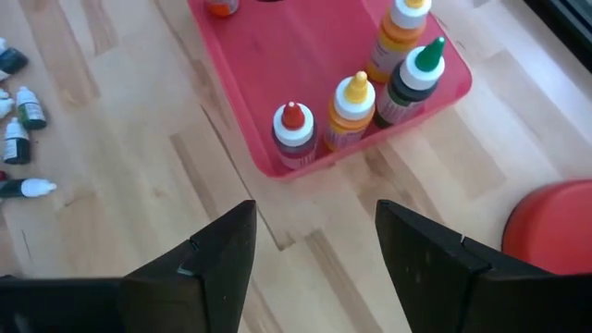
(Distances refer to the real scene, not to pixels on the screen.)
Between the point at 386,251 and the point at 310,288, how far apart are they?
0.181m

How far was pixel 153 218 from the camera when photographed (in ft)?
0.946

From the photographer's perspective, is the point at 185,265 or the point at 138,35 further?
the point at 138,35

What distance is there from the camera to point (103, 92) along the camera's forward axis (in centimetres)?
32.1

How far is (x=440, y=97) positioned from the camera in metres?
0.290

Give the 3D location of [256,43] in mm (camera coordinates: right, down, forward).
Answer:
(-42, -134, 327)

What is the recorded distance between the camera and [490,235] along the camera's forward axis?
10.66 inches

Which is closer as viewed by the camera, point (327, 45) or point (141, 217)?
point (141, 217)

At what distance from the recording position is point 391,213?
0.335ft

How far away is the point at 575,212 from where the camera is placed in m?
0.249

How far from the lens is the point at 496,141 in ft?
0.953

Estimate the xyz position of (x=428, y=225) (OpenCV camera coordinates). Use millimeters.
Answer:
(38, 17, 86)

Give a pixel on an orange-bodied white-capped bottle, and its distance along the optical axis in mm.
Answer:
[402,37], 238 mm

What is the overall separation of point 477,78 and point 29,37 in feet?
1.626

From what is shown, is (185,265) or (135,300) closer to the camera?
(135,300)

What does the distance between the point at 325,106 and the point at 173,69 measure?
0.169 meters

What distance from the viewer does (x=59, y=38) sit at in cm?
33.9

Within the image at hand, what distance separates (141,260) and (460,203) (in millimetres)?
301
